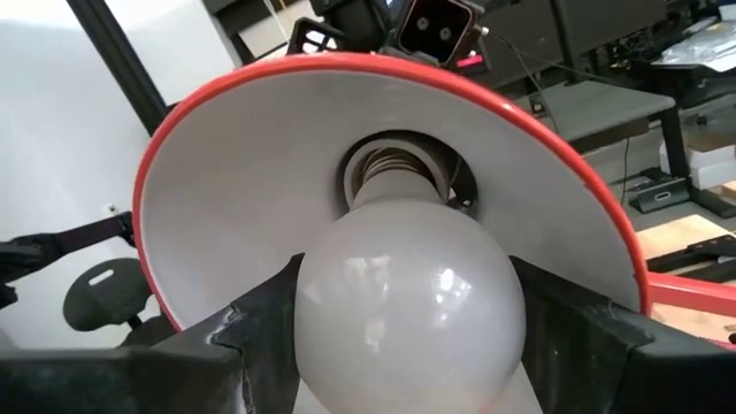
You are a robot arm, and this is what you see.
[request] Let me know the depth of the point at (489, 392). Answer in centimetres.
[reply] roughly 8.1 cm
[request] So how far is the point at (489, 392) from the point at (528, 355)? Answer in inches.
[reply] roughly 0.6 in
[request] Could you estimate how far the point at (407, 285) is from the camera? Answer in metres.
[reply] roughly 0.079 m
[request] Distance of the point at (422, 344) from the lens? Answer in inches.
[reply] roughly 3.0 in
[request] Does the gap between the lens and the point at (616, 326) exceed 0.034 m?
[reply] yes
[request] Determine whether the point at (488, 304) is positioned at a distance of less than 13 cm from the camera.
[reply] yes
